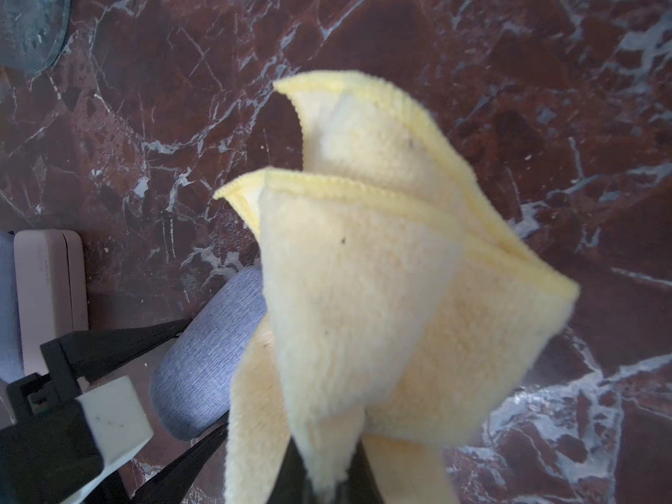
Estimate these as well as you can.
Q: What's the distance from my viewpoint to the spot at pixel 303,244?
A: Around 7.3 centimeters.
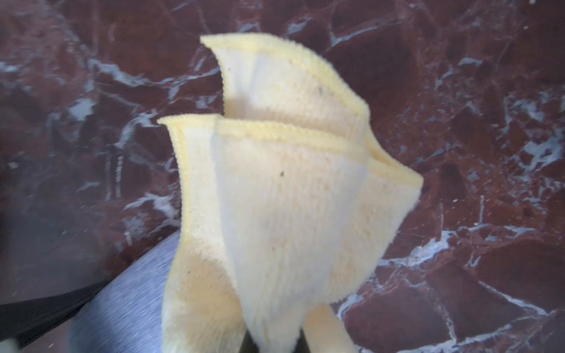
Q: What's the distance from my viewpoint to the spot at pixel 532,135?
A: Around 16.5 centimeters.
